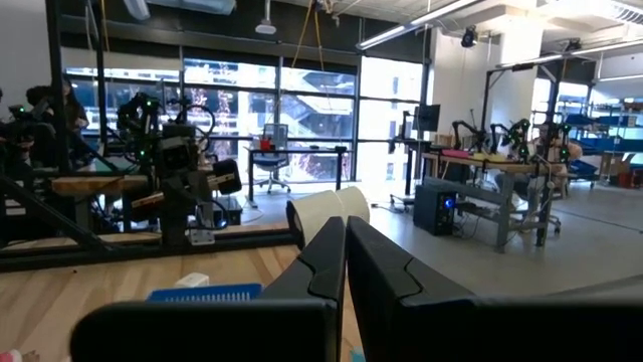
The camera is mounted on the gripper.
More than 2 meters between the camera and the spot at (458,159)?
yes
